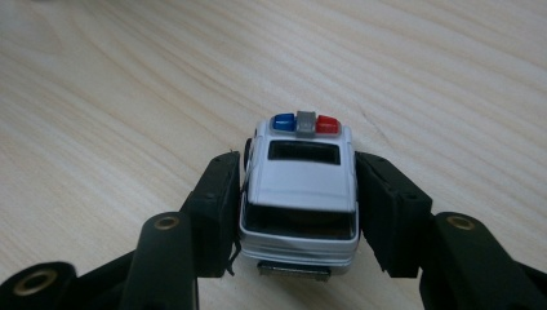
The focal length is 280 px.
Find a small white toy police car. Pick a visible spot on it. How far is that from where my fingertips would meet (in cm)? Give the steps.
Where the fingertips would meet: pixel (295, 171), depth: about 11.2 cm
Small white toy police car: pixel (299, 187), depth: about 8.4 cm
Forward = object depth - fingertip depth = 8.4 - 11.2 = -2.8 cm
Right of the fingertips: about -0.1 cm
Down from the fingertips: about 0.3 cm
Distance = sqrt(forward^2 + right^2 + down^2) = sqrt((-2.8)^2 + (-0.1)^2 + 0.3^2) = 2.8 cm
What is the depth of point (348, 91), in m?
0.140
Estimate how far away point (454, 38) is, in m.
0.145
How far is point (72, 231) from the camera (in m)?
0.130
